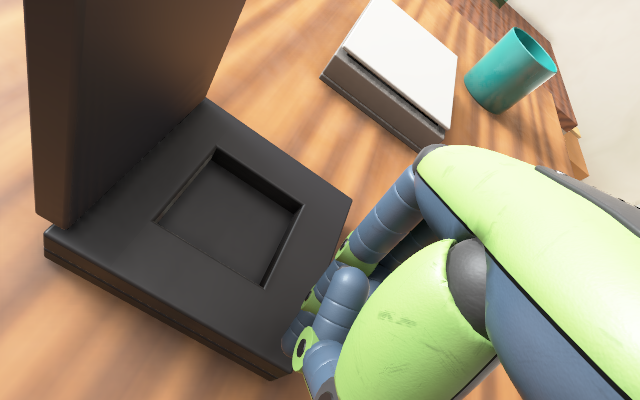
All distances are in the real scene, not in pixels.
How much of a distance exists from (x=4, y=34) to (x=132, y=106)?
0.557 ft

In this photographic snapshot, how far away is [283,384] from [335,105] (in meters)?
0.28

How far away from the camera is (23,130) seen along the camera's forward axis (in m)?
0.22

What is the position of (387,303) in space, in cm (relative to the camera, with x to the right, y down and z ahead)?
(1.5, 2.3, 8.4)

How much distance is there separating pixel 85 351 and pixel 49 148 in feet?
0.34

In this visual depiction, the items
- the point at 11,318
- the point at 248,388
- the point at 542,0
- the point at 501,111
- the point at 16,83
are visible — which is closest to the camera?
the point at 11,318

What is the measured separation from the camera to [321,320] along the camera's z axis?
0.14m

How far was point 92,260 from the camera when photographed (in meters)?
0.18

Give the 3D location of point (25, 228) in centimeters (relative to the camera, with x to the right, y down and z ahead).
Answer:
(-15.2, 1.5, 19.4)

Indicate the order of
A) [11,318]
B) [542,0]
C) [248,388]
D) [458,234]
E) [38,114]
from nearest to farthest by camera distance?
[458,234] < [38,114] < [11,318] < [248,388] < [542,0]

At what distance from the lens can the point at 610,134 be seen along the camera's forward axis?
245.6 cm

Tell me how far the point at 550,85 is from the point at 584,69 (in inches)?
33.01

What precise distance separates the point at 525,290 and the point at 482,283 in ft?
0.04

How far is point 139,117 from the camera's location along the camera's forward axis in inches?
6.67

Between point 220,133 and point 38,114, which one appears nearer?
point 38,114

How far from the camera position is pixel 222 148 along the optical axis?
0.25 metres

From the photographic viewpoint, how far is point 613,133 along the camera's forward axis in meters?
2.45

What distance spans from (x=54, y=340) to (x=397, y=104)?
1.139ft

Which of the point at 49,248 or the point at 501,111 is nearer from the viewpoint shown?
the point at 49,248

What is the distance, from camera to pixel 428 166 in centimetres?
11.2

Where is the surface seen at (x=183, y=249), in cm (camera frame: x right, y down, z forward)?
(-7.4, 2.7, 20.2)

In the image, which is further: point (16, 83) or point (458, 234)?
point (16, 83)

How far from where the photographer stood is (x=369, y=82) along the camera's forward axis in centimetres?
39.1
